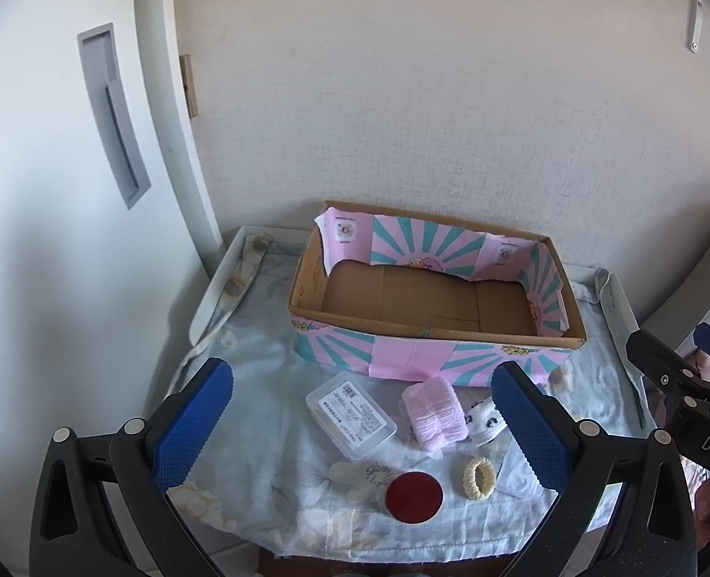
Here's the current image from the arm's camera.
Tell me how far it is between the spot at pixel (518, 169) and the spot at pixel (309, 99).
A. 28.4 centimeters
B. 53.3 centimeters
A

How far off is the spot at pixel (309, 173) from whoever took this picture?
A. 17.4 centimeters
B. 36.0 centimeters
B

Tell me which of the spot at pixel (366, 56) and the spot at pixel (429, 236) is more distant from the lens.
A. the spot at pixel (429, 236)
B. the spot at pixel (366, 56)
A

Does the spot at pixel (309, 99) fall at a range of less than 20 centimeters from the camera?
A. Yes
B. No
B

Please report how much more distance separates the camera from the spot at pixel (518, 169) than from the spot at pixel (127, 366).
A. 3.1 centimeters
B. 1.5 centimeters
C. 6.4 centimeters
C

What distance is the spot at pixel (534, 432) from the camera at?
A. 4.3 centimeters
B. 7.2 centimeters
B

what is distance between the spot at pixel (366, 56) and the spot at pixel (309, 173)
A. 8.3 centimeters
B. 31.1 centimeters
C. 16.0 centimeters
C

